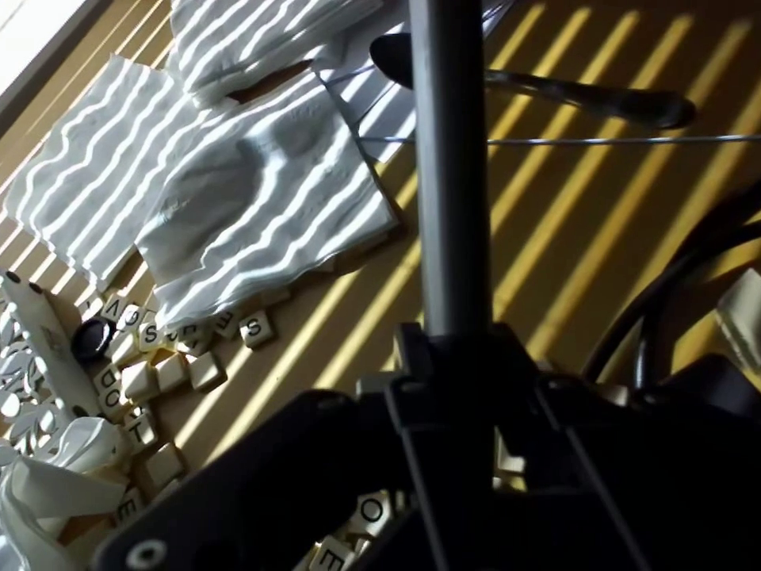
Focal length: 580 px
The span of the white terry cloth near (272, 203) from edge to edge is 15.7 centimetres.
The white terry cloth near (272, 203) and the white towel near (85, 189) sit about 17.7 centimetres from each other.
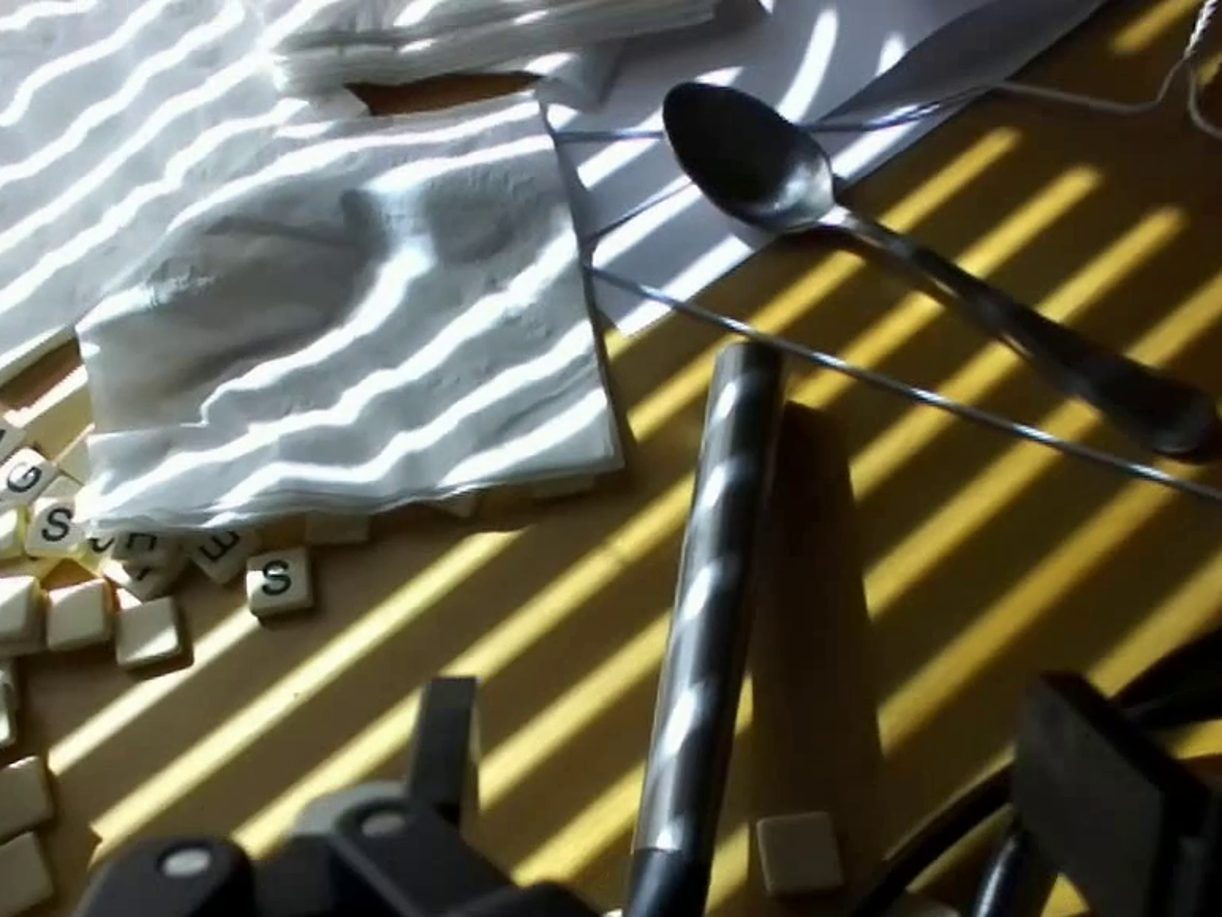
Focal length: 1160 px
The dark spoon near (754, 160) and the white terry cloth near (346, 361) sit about 14.5 centimetres from each other.
